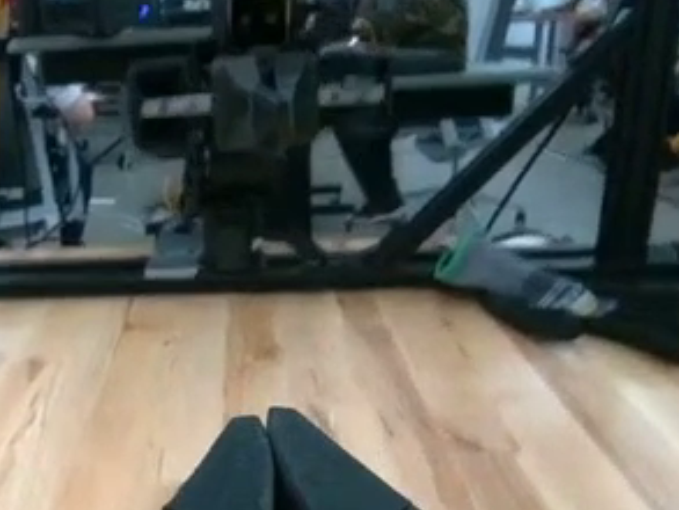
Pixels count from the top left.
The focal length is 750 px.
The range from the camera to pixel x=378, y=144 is 578 mm.
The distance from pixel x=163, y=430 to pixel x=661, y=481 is 272 mm.
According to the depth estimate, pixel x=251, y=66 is 534 mm from the camera.
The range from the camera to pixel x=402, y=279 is 689 mm.
